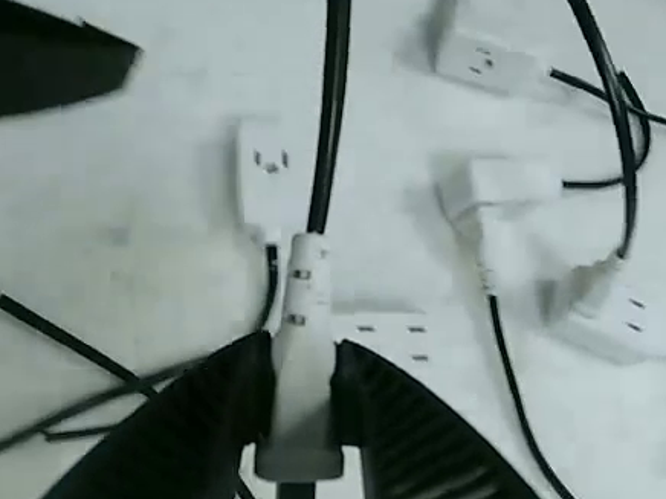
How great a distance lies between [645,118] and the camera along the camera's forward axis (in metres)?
0.390

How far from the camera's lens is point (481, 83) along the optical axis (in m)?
0.380

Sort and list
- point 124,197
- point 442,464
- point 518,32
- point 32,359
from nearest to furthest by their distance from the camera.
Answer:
point 442,464
point 32,359
point 124,197
point 518,32

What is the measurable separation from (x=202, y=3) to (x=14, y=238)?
0.556 ft

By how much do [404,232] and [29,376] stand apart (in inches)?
6.79

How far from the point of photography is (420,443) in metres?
0.104

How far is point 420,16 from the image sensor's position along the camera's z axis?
1.325ft

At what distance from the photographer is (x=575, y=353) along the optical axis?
315mm

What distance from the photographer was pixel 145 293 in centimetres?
28.9

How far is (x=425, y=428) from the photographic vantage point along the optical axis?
108 mm

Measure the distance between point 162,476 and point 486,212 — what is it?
0.257 meters

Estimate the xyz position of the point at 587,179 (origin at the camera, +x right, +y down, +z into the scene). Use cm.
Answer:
(13.3, -3.7, 36.7)

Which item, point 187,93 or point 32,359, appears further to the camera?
point 187,93

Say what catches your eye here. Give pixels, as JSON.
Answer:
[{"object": "black cords", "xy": [335, 57]}]

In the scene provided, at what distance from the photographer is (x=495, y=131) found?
1.217 ft

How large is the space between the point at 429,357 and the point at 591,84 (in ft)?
0.651

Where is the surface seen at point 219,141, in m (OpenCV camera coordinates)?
(-0.055, -0.053, 0.336)

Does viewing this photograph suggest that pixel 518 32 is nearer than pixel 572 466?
No
